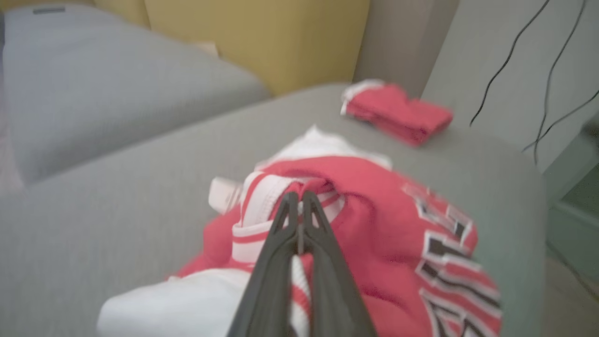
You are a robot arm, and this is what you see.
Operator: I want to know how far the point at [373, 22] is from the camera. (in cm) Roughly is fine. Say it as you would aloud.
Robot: seventy-two centimetres
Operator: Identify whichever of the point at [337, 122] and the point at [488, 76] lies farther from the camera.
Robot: the point at [488, 76]
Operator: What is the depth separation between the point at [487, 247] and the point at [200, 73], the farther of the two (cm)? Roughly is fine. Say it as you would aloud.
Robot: thirty-four centimetres
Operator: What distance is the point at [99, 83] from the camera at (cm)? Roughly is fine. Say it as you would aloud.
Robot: forty-seven centimetres
